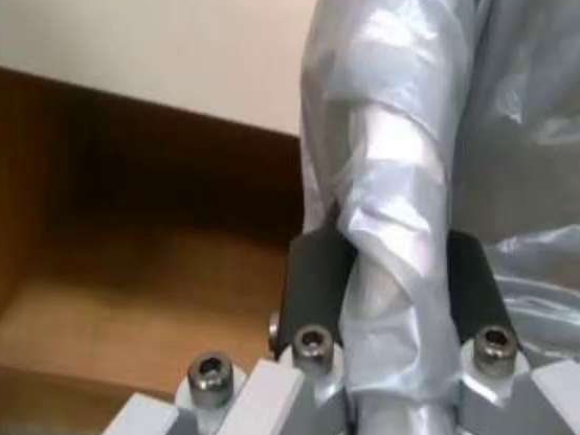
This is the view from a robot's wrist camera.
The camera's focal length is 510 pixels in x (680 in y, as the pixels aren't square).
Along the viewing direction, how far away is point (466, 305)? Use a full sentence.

The distance from the camera to point (466, 305) is 107 millimeters.

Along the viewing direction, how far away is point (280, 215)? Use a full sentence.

The distance from the camera to point (280, 215) is 653 millimeters.

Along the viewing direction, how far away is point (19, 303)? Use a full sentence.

The distance from the camera to point (19, 303) is 498 millimeters.

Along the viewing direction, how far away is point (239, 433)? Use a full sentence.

The distance from the camera to point (239, 433) is 76 millimeters.

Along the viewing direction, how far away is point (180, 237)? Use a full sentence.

The distance from the camera to point (180, 237) is 596 millimeters.

